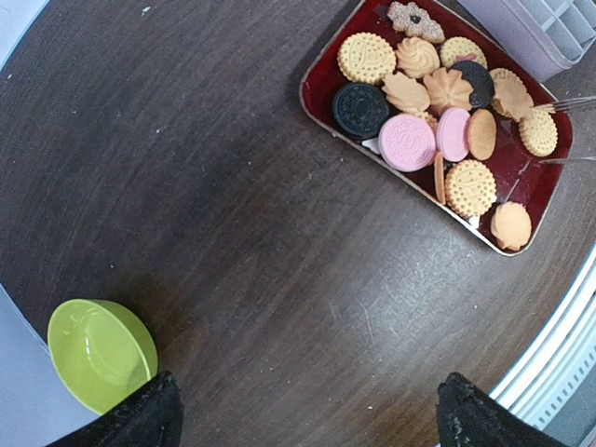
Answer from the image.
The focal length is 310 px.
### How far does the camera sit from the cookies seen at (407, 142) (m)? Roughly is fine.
Approximately 0.22 m.

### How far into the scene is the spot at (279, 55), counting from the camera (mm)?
Somewhere near 240 mm.

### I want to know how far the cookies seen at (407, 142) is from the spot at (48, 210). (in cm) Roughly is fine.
About 35 cm, straight-line.

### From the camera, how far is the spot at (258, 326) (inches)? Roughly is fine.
10 in, roughly.

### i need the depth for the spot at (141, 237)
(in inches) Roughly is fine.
That's 10 in.

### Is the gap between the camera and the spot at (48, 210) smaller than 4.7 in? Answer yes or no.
No.

